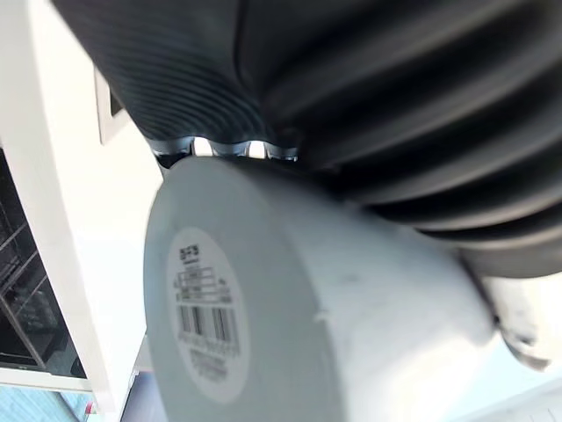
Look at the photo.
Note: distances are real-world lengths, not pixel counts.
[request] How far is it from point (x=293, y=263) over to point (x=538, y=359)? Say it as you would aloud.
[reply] seven centimetres
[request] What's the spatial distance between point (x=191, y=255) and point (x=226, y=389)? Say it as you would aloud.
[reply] four centimetres
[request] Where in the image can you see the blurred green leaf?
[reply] not in this picture
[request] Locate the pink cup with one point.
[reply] no pink cup in view
